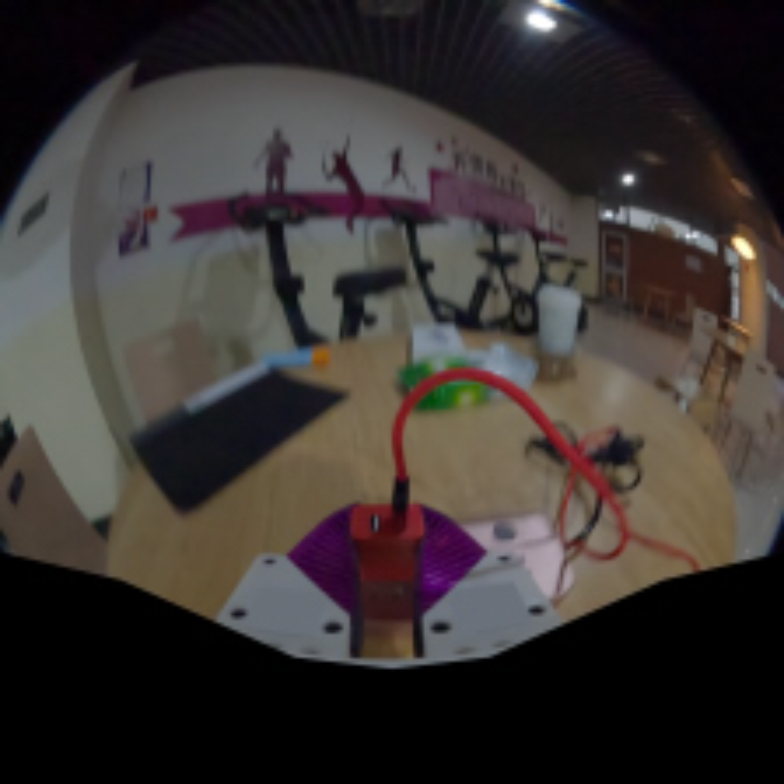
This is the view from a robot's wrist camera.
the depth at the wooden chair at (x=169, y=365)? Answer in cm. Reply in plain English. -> The wooden chair at (x=169, y=365) sits 95.2 centimeters from the camera.
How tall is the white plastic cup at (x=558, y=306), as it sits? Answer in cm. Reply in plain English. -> As it sits, the white plastic cup at (x=558, y=306) is 15.0 centimeters tall.
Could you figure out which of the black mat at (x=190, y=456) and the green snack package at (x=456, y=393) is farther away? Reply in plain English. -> Out of the black mat at (x=190, y=456) and the green snack package at (x=456, y=393), the one further from the camera is the green snack package.
